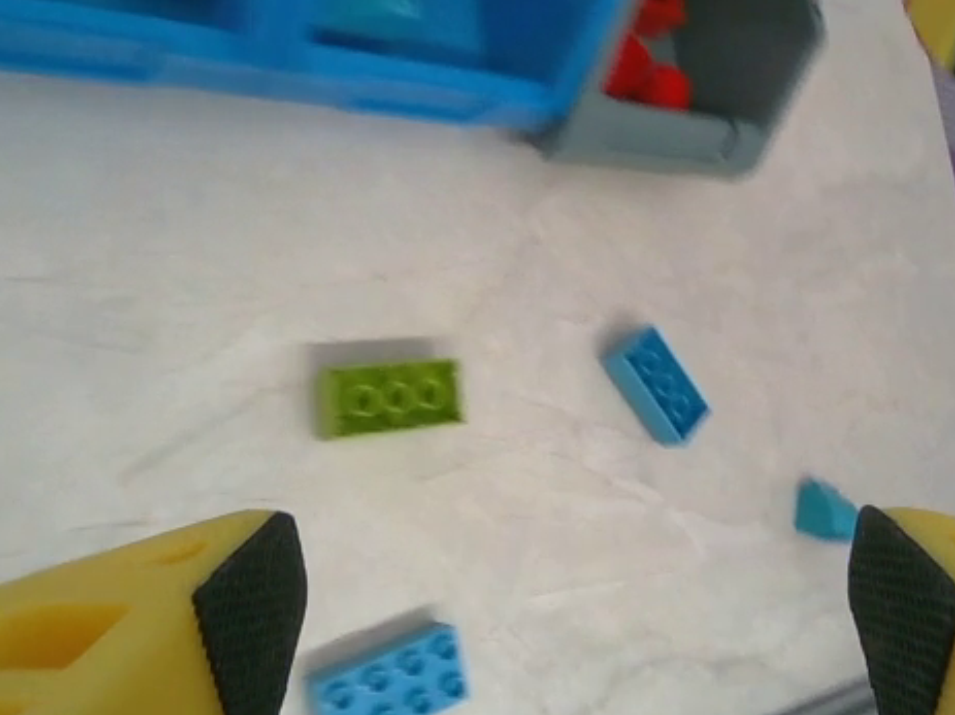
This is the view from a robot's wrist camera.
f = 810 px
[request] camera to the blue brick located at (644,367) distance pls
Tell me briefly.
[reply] 454 mm.
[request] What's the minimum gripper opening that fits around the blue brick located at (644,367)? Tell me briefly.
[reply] Approximately 37 mm.
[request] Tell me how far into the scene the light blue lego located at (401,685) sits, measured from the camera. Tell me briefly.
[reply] 338 mm from the camera.
